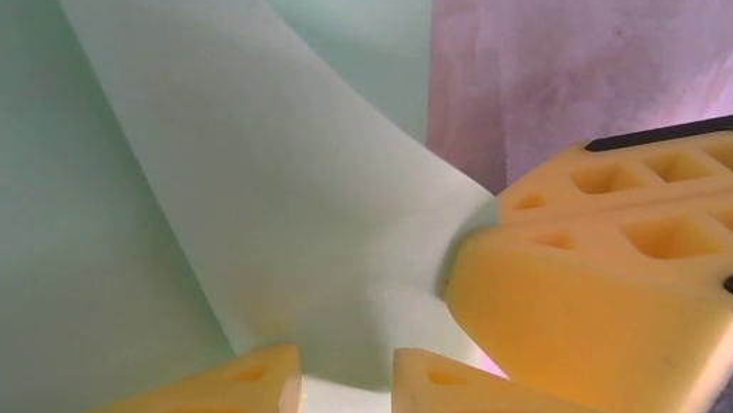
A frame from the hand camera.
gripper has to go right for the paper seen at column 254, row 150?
no
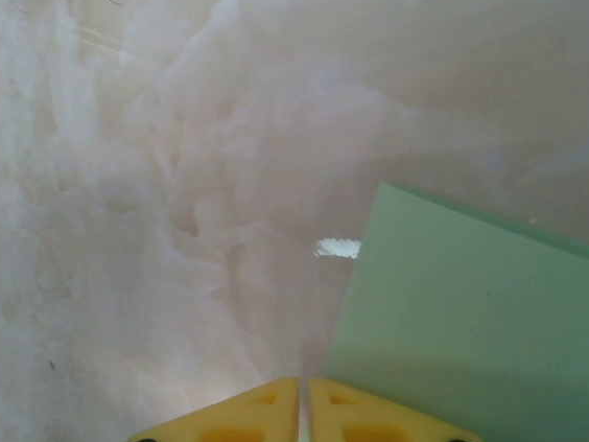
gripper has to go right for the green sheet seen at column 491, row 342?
yes
